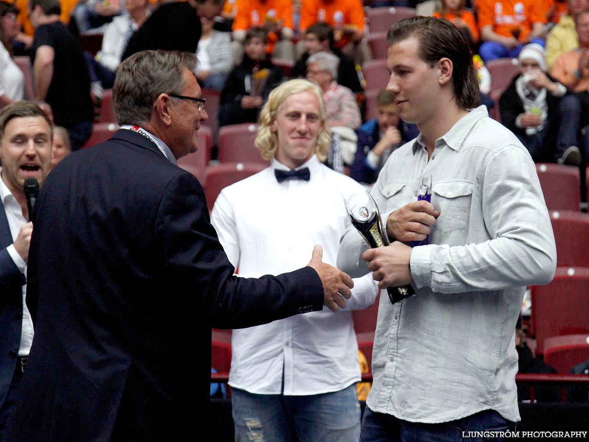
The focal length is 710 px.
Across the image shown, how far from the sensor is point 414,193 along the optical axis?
201 cm

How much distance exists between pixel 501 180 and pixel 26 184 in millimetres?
1526

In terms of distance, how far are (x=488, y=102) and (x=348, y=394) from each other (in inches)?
148

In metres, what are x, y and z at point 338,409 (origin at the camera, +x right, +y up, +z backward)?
(0.16, -0.67, -2.52)

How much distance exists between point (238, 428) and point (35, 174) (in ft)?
3.94

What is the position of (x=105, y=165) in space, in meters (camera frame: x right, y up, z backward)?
(-0.50, 0.15, -1.85)

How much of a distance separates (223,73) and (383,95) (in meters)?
2.40

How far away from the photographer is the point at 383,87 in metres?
7.16

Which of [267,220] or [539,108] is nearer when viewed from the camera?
[267,220]

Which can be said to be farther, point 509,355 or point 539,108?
point 539,108

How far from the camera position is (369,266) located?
6.04ft

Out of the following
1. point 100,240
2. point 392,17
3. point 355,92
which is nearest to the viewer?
point 100,240

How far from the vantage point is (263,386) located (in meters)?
2.53

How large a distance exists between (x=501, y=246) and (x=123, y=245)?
92 centimetres

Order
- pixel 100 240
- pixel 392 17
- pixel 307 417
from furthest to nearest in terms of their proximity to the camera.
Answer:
pixel 392 17
pixel 307 417
pixel 100 240

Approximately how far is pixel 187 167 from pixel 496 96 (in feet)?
10.5

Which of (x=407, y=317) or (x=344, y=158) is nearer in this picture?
(x=407, y=317)

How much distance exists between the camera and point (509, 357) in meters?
1.80

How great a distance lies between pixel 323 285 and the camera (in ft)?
6.48

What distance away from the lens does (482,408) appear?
173 centimetres

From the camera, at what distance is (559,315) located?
12.6 feet

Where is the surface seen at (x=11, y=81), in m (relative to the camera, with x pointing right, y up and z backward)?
(-2.19, 1.08, -5.48)

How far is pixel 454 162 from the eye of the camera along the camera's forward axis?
1.84 metres
